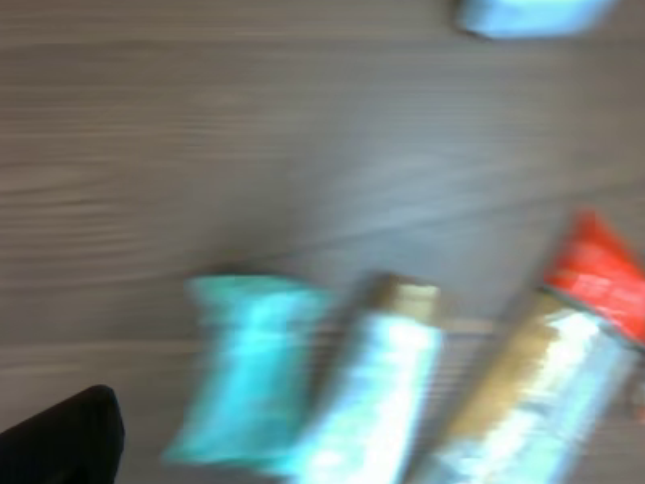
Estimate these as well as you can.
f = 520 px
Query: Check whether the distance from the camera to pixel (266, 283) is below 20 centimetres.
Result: nope
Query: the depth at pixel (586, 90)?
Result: approx. 38.1 centimetres
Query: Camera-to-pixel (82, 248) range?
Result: approx. 38.0 centimetres
